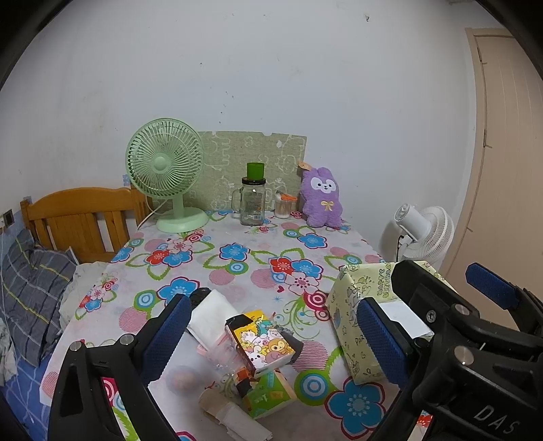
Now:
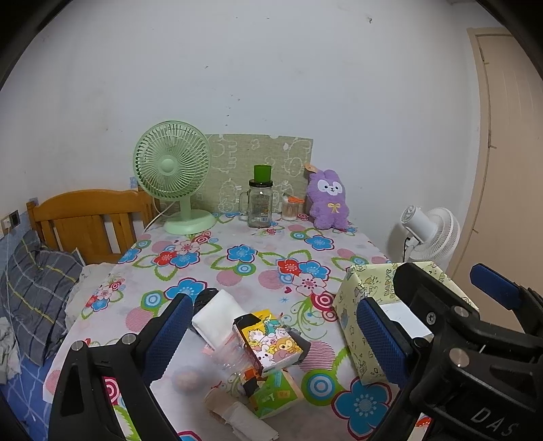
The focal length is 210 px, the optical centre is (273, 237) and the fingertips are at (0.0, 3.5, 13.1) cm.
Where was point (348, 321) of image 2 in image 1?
[340, 321]
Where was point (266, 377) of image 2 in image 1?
[259, 377]
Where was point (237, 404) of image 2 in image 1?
[230, 404]
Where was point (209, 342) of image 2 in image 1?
[202, 342]
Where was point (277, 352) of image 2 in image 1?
[269, 354]
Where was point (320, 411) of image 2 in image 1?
[314, 411]
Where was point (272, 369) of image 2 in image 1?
[264, 370]
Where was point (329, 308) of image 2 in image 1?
[321, 307]
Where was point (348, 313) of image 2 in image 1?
[341, 313]
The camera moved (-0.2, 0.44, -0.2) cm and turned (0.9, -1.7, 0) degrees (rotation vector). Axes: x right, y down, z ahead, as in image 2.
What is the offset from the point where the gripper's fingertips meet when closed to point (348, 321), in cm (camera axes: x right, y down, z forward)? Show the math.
Same point in image 1: (340, 321)
Lens distortion: too large to triangulate
Depth by eye: about 27.3 cm
Right of the camera: about 10.8 cm
Down from the camera: about 12.3 cm
Offset = (right, down, depth) - fingertips = (10.8, 12.3, 27.3) - (0.0, 3.5, 13.1) = (10.8, 8.8, 14.2) cm
If I closed now, would that point be between the fingertips? no
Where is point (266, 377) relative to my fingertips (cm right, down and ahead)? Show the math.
Same point in image 1: (259, 377)
Lens distortion: too large to triangulate
Depth by eye: about 19.2 cm
Right of the camera: about -0.8 cm
Down from the camera: about 15.3 cm
Offset = (right, down, depth) - fingertips = (-0.8, 15.3, 19.2) - (0.0, 3.5, 13.1) = (-0.8, 11.8, 6.1) cm
If I closed now, would that point be between the fingertips? no
